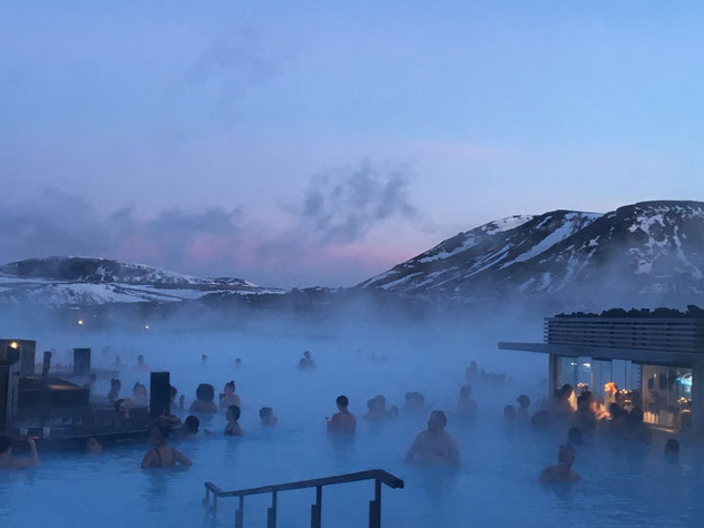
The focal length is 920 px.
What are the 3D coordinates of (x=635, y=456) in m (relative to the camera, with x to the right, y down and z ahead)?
(5.04, 3.41, 16.40)

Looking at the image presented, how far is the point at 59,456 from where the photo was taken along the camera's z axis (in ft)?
50.6

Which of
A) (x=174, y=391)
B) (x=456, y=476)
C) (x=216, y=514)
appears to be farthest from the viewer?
(x=174, y=391)

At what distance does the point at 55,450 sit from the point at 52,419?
3097mm

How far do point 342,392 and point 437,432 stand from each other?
2148cm

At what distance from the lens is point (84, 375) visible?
29.6 meters

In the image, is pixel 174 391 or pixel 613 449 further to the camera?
pixel 174 391

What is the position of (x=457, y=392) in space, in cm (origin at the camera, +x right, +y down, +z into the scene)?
(440, 537, 3850)

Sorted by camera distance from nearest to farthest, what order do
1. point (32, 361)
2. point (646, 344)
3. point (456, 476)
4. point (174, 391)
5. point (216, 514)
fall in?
point (216, 514)
point (456, 476)
point (646, 344)
point (174, 391)
point (32, 361)

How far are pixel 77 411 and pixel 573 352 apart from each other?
1099 centimetres

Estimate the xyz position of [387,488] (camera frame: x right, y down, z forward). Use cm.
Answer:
(51, 322, 1328)

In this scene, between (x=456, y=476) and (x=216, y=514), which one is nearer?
(x=216, y=514)

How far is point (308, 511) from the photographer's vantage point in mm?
12153

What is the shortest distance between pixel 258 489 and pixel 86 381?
21047 millimetres

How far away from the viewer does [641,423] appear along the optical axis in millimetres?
18329

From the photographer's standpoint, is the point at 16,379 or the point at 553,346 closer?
the point at 16,379

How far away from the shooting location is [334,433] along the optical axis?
19.5 m

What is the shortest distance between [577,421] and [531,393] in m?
16.4

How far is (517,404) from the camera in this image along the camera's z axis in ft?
99.6

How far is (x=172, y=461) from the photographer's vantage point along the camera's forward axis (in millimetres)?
14791

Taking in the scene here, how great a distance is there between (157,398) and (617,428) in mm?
9211

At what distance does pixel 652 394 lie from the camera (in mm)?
19598

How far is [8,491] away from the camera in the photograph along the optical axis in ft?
41.6
